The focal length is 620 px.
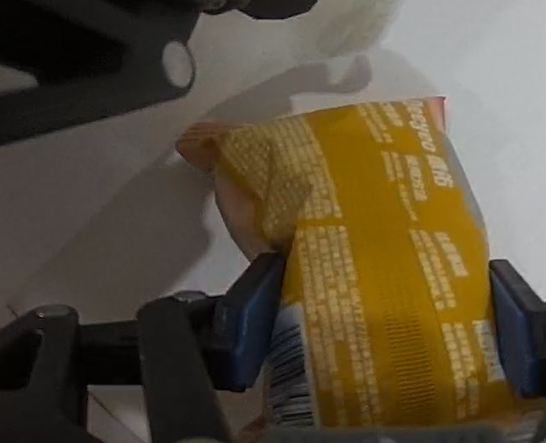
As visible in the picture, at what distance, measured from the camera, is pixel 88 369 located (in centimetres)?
9.0

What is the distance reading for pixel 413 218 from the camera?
131mm

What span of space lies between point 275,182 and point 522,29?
0.141m

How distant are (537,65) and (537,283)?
8.4cm

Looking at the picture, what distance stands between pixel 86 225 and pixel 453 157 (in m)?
0.126

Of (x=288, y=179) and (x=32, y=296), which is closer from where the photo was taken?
(x=288, y=179)

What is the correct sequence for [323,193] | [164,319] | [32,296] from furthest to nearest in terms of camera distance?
1. [32,296]
2. [323,193]
3. [164,319]

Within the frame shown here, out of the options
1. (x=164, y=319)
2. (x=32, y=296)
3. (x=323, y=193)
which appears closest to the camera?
(x=164, y=319)

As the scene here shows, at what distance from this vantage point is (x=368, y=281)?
0.119 meters

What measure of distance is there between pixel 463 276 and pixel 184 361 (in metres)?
0.064

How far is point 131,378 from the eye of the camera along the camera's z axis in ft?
0.304

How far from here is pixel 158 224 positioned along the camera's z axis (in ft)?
0.697

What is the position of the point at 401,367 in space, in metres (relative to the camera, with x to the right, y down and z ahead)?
(0.022, 0.027, 0.110)

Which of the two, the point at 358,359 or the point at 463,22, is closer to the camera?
the point at 358,359

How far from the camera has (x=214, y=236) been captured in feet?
0.696

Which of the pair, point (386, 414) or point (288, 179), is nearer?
point (386, 414)

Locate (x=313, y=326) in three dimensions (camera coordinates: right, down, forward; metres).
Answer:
(0.007, 0.019, 0.115)

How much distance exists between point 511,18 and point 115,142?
6.15 inches

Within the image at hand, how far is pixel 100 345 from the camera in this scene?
0.091 metres

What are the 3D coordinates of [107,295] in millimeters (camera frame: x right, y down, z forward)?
(-56, 26, 209)

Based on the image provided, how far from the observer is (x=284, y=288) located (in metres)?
0.123

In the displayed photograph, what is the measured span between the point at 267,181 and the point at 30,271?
10.6 cm

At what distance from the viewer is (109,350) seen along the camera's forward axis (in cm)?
9.1
